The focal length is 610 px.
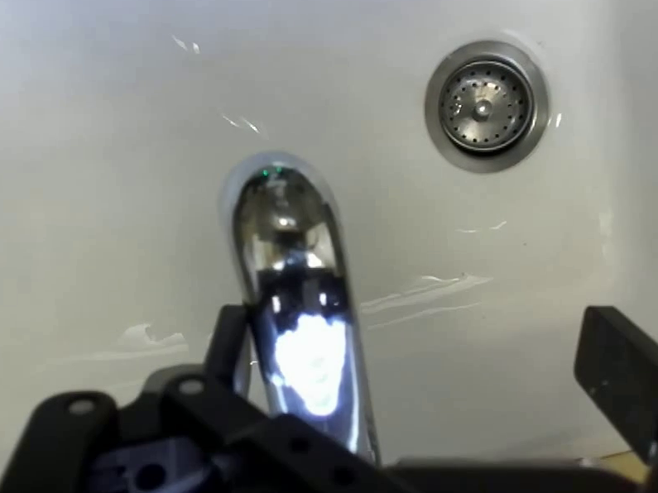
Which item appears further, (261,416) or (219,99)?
(219,99)

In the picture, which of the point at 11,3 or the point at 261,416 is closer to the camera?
the point at 261,416

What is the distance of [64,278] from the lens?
487 millimetres

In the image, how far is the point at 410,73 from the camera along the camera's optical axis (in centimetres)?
51.7

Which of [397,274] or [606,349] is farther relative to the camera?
[397,274]

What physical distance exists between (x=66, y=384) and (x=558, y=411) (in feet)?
1.306

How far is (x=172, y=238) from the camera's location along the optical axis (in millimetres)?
498

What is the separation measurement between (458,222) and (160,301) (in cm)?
26.4

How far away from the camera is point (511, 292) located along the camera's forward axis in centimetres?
54.3

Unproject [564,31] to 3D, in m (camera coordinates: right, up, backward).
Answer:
(0.199, 0.183, -0.532)

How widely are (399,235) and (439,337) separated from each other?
3.81 inches

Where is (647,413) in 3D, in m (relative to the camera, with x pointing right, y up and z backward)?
(0.067, -0.035, -0.131)

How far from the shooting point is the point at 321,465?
86 mm

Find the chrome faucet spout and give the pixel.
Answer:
(299,292)

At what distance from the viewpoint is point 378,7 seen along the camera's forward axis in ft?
1.659

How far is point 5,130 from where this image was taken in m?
0.469

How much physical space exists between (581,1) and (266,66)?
0.271 meters

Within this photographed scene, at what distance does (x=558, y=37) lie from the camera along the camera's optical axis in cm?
53.2
